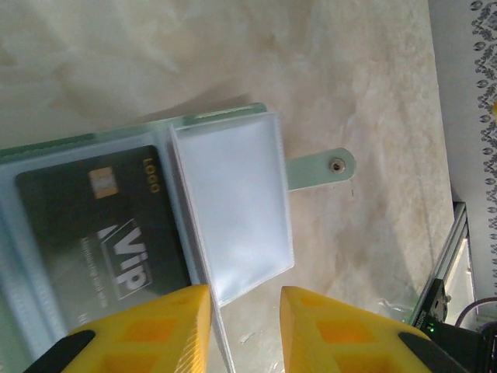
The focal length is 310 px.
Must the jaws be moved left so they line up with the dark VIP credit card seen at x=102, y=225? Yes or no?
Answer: yes
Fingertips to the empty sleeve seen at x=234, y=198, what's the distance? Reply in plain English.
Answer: Something like 77 mm.
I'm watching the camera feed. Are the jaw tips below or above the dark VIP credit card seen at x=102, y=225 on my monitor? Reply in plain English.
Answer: The jaw tips appear below the dark VIP credit card seen at x=102, y=225 in the image.
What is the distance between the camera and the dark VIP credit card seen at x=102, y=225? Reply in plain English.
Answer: Close to 118 mm.
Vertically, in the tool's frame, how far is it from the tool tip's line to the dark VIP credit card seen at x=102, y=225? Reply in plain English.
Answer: Approximately 7 mm up.
